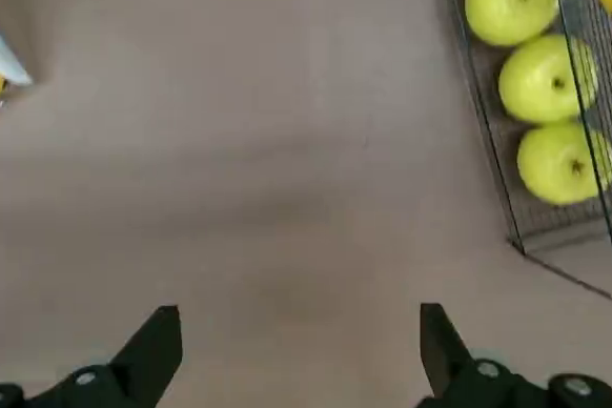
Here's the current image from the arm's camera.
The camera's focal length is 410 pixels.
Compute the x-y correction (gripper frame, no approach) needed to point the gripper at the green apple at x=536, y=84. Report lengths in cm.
Move the gripper 26.1 cm to the right and 11.2 cm up.
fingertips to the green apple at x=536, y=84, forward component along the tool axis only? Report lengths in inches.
It's 13.7 in.
